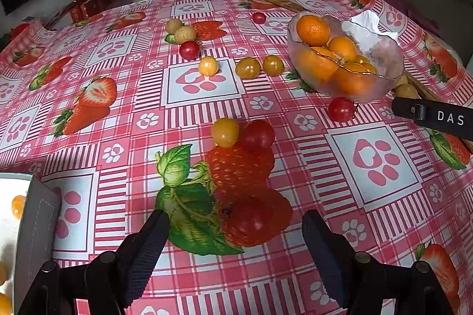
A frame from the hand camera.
[request] How wide is the yellow cherry tomato at (226,129), so I know how far to open the claw, in cm? Number only.
[reply] 1.9
[request] What's the camera depth reading for the orange fruit at (312,28), in cm? Number only.
[reply] 18.3
[request] What's the range from the camera to the yellow cherry tomato at (226,129), in cm? Number only.
[reply] 14.9
